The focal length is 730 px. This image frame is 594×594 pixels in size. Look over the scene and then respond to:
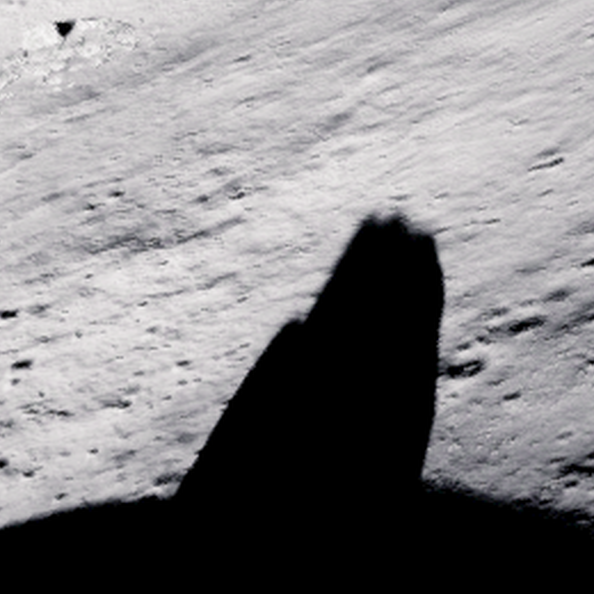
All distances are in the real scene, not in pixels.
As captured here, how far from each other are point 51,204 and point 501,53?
17960 millimetres

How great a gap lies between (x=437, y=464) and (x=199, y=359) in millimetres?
8362

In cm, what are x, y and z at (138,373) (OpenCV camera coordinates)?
(-356, 186, 1844)

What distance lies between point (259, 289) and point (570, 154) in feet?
27.0

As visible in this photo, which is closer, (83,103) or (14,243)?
(14,243)

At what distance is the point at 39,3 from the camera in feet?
179

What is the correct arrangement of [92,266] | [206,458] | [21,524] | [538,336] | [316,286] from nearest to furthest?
[538,336] → [206,458] → [21,524] → [316,286] → [92,266]

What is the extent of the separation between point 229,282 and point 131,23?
34.0 metres

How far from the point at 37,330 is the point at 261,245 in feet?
23.1

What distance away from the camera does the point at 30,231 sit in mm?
29052

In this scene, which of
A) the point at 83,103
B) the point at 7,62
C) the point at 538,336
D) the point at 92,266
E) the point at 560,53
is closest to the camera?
the point at 538,336

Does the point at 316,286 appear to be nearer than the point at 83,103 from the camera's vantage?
Yes

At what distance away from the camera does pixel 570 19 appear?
20.3 metres

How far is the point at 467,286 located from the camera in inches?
542

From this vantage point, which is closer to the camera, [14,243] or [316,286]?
[316,286]

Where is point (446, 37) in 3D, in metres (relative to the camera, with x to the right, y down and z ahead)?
(5.14, -8.67, 24.55)

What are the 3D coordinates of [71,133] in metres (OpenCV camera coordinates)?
(-10.03, -7.53, 37.89)

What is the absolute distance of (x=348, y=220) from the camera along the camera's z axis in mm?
19130

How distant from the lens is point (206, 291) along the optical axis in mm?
20198

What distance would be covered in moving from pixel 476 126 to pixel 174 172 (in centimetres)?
1229

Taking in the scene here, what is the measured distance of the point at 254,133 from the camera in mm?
26834

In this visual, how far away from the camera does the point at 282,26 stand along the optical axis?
1424 inches

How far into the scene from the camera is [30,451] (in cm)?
1791
